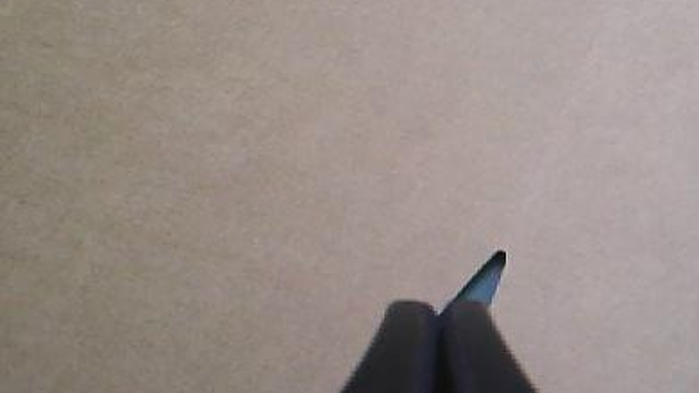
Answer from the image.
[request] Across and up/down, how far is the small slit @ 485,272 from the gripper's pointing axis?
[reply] You'd move 1.4 centimeters right and 4.5 centimeters down.
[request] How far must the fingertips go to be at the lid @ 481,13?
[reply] My estimate: 16.4 centimeters.
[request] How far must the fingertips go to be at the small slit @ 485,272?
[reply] My estimate: 11.3 centimeters.
